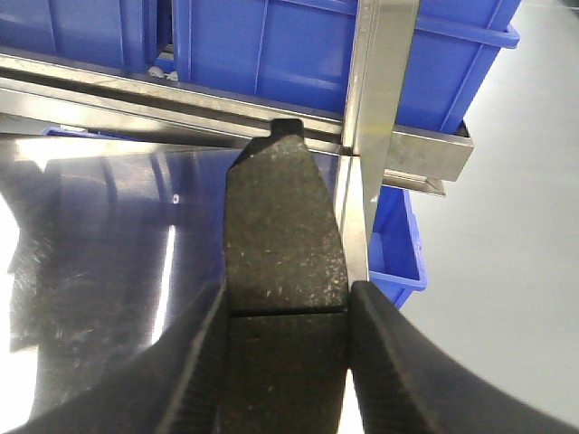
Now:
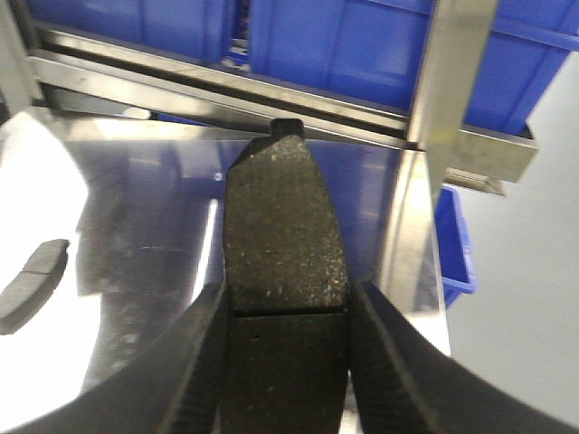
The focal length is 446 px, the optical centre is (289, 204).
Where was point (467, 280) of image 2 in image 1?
[418, 277]
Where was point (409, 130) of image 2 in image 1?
[344, 134]
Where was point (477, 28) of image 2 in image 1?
[401, 28]
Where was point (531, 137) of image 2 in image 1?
[468, 135]
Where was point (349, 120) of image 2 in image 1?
hidden
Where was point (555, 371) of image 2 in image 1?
[511, 358]
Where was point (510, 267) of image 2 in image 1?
[463, 258]
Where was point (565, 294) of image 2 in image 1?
[516, 281]
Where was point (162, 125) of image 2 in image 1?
[82, 142]
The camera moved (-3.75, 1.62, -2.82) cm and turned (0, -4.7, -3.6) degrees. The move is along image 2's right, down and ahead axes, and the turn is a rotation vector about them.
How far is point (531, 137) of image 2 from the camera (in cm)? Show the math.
Same point in image 1: (468, 135)
Lens distortion: small
Without the rotation = (468, 135) rotated by (0, 4.7, 3.6) degrees = (516, 145)
Parallax in x = 516 - 531 = -15 px
Pixels from centre = 516 - 289 = 227 px
Depth = (focal length * move right - pixels from centre * move ahead) / parallax = (446 * (-3.75) - 227 * (-2.82)) / (-15) = (-1672.5 - (-640.14)) / (-15) = -1032.36 / (-15) = 68.8 cm
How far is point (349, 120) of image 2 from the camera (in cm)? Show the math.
Same point in image 1: hidden, so can't triangulate
Estimated depth: about 68.7 cm
